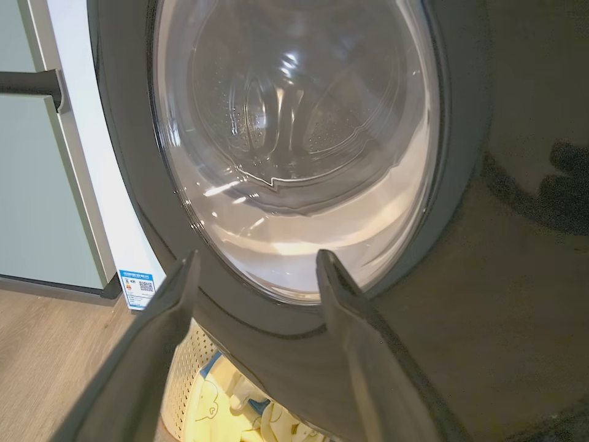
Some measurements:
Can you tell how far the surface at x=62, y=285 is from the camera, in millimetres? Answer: 598
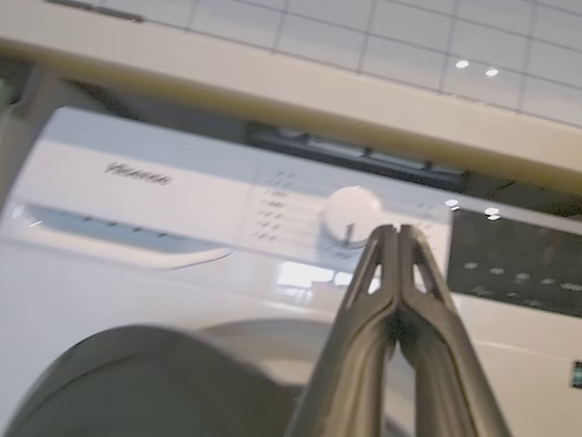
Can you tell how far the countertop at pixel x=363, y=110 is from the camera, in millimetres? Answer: 370
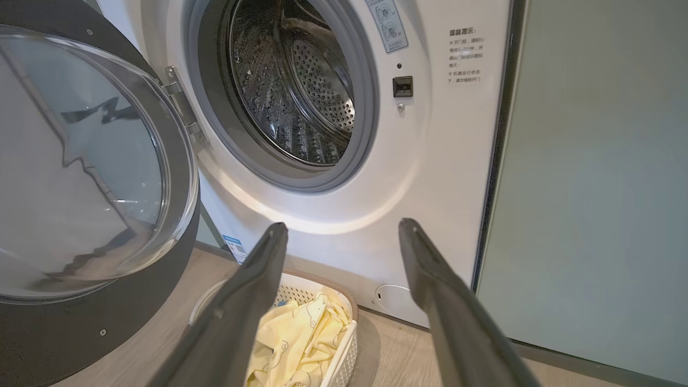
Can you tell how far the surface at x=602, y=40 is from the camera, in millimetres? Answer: 194
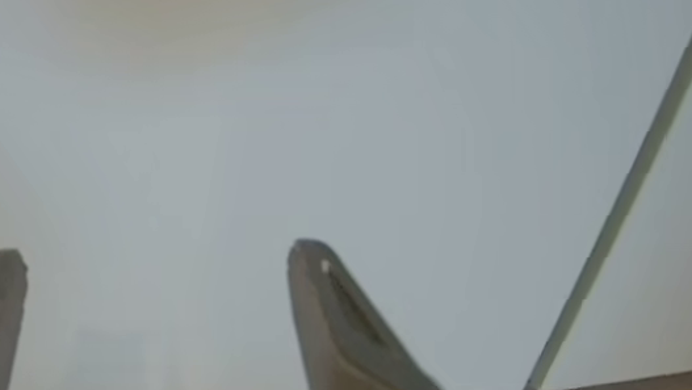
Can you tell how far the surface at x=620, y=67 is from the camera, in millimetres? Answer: 334
